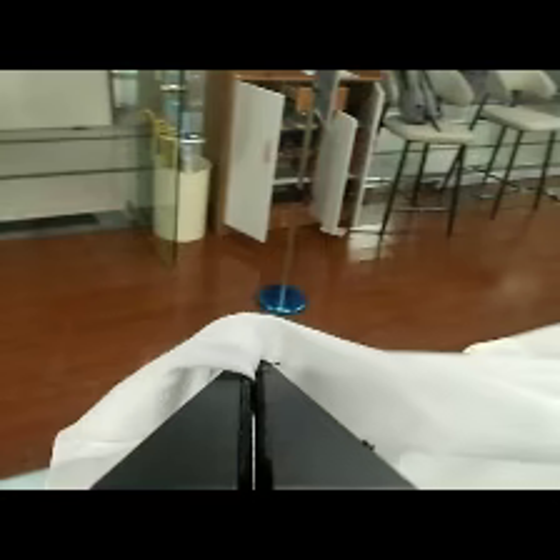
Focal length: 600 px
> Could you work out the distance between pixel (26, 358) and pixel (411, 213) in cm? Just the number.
248
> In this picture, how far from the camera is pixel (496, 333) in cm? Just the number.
264
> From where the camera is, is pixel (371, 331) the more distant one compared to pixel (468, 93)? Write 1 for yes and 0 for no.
0
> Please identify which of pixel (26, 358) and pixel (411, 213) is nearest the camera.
pixel (26, 358)
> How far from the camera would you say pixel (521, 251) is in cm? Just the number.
344
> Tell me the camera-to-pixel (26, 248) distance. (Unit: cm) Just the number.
286
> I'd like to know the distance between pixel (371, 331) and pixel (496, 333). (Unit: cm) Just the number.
58
